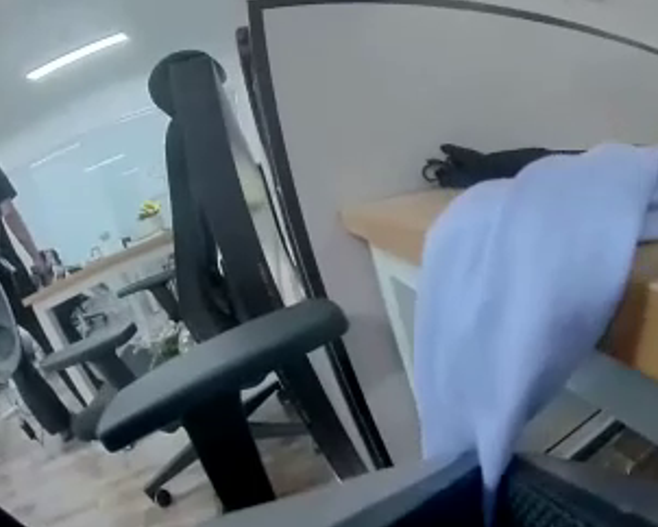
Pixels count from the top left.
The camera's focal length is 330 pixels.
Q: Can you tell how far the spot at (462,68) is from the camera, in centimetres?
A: 37.1 centimetres, roughly.
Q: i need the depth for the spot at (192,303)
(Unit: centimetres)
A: Depth: 81.8 centimetres.
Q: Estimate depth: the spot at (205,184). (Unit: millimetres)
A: Close to 509 millimetres.
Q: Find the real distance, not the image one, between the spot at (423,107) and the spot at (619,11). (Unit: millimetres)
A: roughly 6680 millimetres
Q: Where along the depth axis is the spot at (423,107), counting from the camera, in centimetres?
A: Approximately 37.6 centimetres.
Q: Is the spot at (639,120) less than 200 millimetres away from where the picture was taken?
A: no
